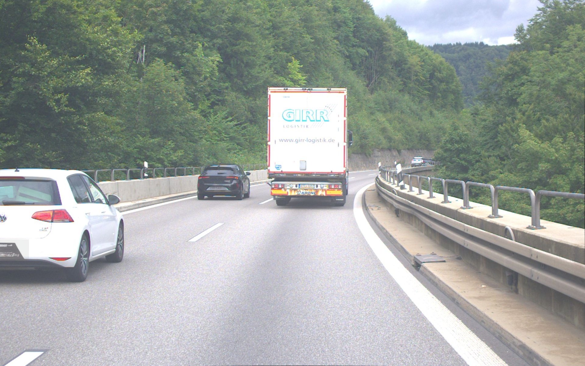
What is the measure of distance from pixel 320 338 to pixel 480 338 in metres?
1.42

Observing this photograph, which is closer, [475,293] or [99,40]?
[475,293]

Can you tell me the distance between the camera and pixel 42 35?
38246 mm

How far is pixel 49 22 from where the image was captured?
39038mm

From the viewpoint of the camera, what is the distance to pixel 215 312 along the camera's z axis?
419 inches

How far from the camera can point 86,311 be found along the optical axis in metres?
10.8

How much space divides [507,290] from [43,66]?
88.5 feet

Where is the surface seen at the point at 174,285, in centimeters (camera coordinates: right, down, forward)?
(-145, 131, 1296)

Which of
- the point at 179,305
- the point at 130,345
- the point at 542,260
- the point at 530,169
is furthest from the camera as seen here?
the point at 530,169

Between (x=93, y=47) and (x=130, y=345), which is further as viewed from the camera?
(x=93, y=47)

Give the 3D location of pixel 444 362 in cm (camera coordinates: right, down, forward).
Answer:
(119, 141, 811)

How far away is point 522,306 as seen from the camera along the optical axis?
34.4 ft

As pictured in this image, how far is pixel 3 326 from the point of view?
950 centimetres

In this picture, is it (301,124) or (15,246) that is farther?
(301,124)

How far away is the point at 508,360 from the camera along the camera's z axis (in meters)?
8.18

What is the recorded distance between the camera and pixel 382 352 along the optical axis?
8.55 meters

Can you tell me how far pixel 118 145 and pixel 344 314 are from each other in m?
36.9

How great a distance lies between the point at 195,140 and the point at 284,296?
48888mm

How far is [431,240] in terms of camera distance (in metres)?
18.8

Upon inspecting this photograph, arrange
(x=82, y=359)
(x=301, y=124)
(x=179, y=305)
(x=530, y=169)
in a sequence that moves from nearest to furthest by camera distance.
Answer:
(x=82, y=359) → (x=179, y=305) → (x=301, y=124) → (x=530, y=169)

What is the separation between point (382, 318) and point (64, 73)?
27.8 meters

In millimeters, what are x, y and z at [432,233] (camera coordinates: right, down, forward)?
(2750, 1052, 20256)

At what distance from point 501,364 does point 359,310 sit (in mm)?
3017
